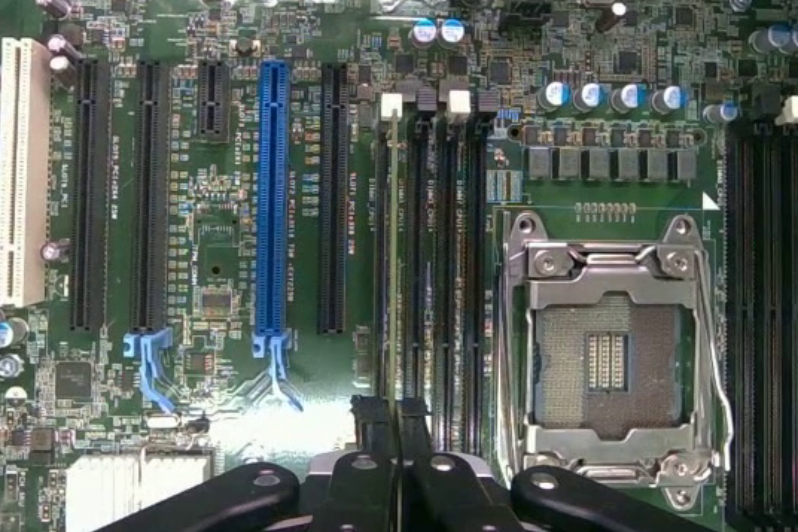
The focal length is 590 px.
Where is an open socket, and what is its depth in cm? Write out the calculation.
Position in the image: (608, 346)
Edges: (496, 358), (717, 362)
Apparent size = √((717 − 496)² + (362 − 358)²) = 221 px
Physical size ≈ 7.8 cm
Distance from the camera = focal length × physical size ÷ apparent size = 590 × 7.8 ÷ 221 = 20.8 cm
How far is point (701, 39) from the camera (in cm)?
20.8
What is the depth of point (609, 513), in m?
0.086
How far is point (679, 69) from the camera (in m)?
0.207
